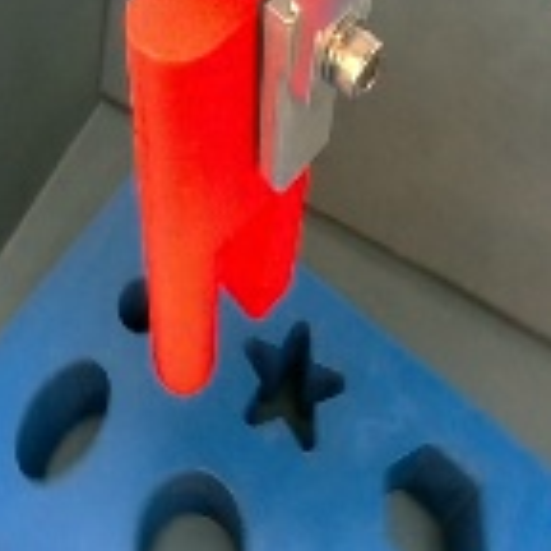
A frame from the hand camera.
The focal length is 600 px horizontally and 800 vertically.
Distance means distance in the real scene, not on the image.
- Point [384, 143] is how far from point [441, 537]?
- 15.6 cm
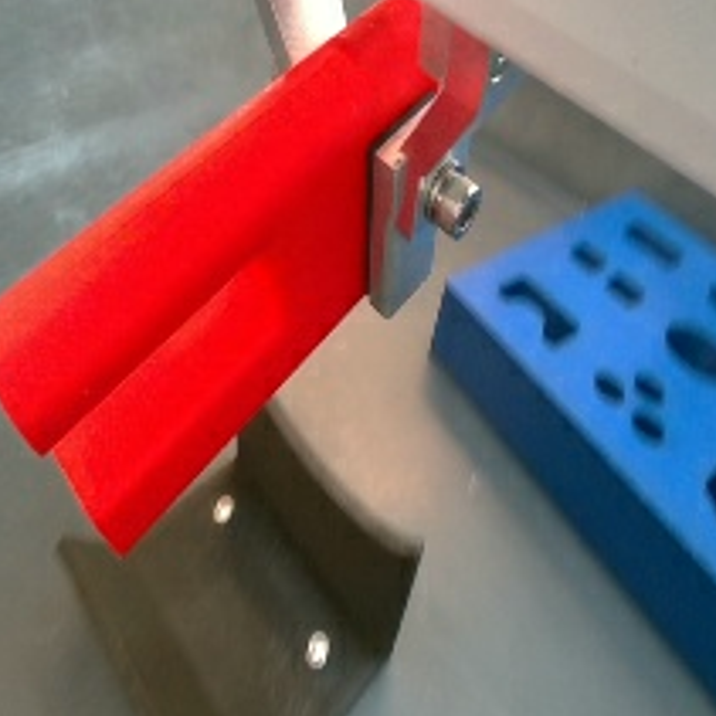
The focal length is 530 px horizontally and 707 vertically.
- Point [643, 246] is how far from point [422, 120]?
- 39.6 cm
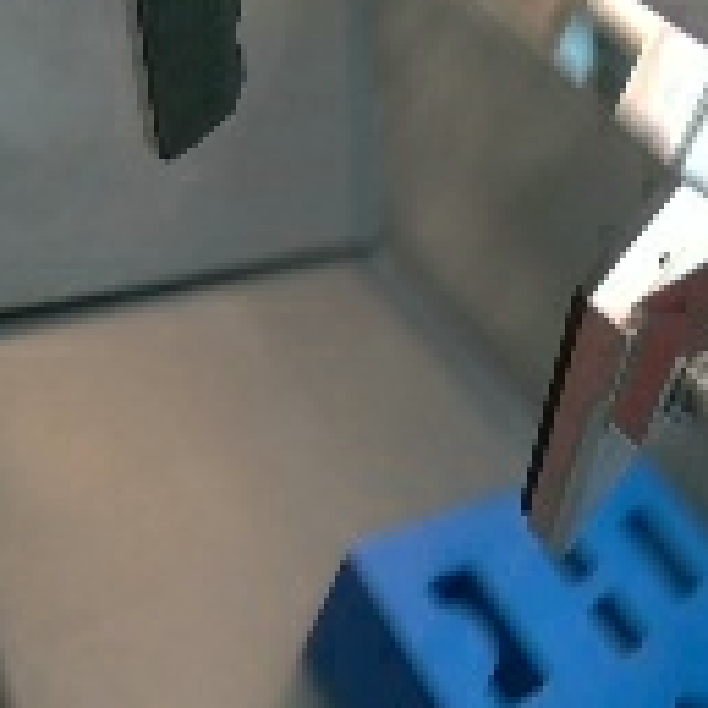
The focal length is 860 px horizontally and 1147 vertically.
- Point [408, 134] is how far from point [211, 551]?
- 32.8 cm
